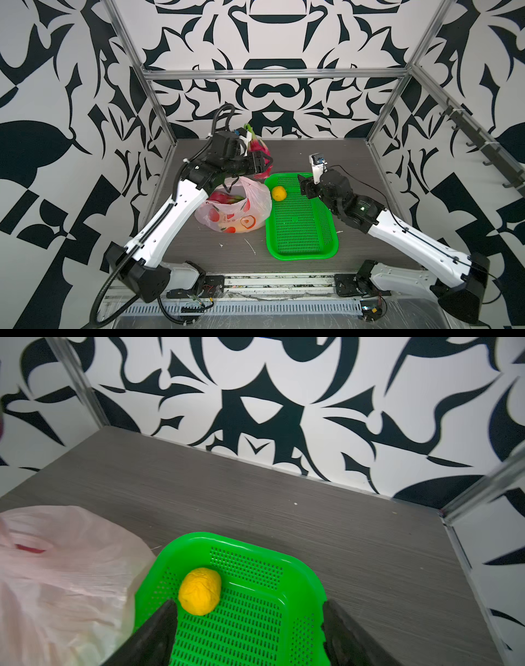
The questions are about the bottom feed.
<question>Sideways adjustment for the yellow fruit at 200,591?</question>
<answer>About 3.0 inches to the left.</answer>
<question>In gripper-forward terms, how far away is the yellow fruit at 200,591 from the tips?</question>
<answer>About 5.5 inches, forward only.</answer>
